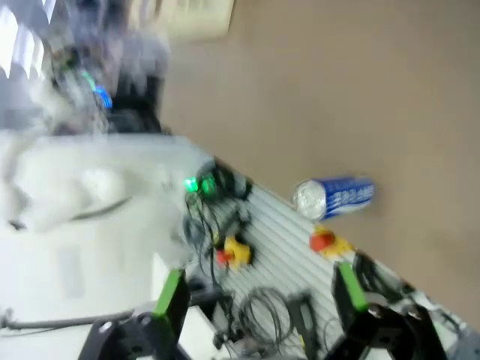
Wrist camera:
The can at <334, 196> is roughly 4.6 centimeters across.
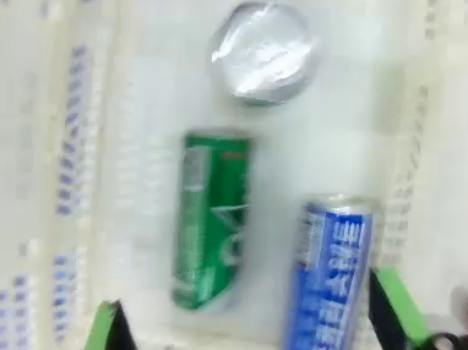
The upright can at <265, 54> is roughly 5.1 centimeters across.
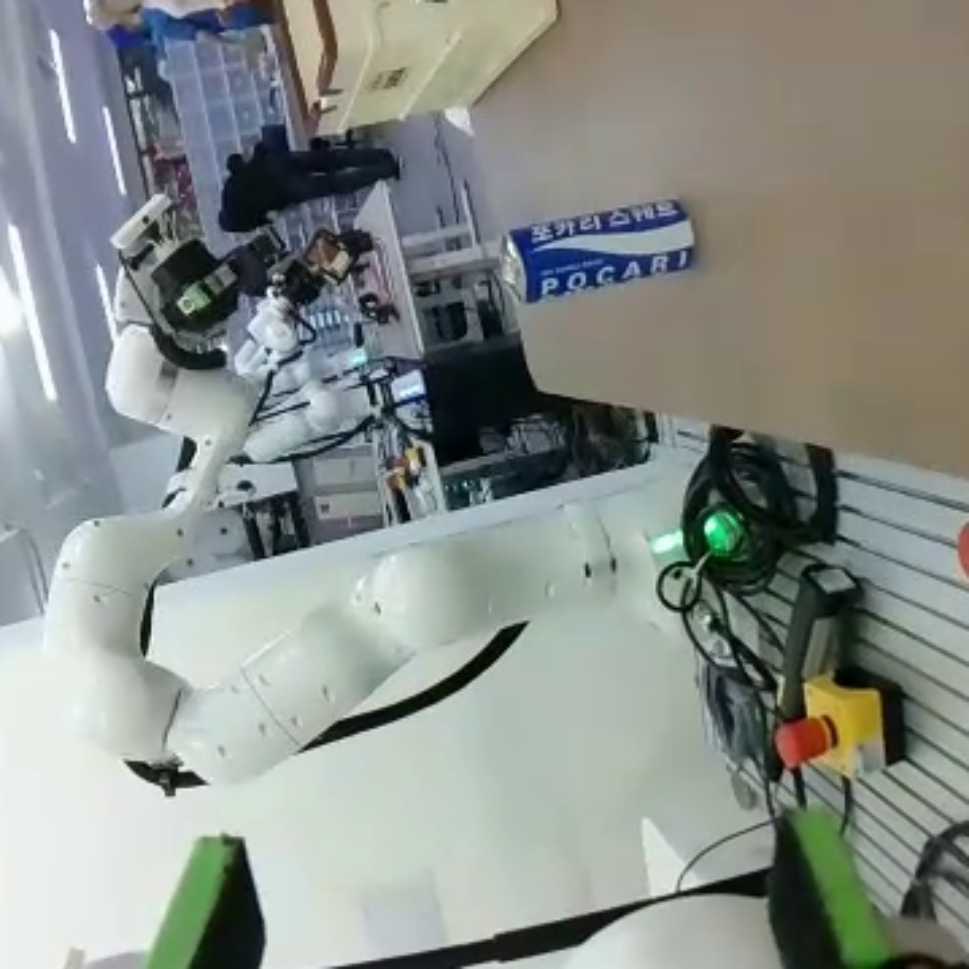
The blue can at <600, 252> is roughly 5.0 centimeters across.
